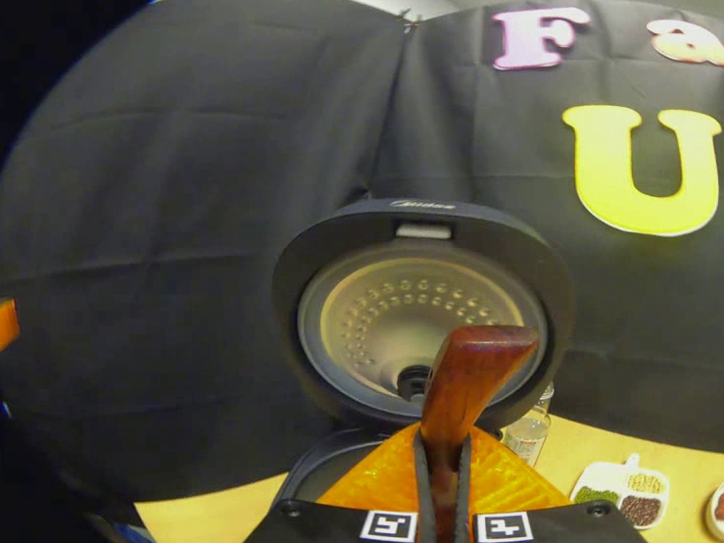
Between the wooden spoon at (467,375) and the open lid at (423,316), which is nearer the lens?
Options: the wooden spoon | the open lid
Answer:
the wooden spoon
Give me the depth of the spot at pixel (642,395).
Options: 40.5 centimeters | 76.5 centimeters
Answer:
40.5 centimeters
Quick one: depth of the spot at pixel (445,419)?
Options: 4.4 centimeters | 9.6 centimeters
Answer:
9.6 centimeters
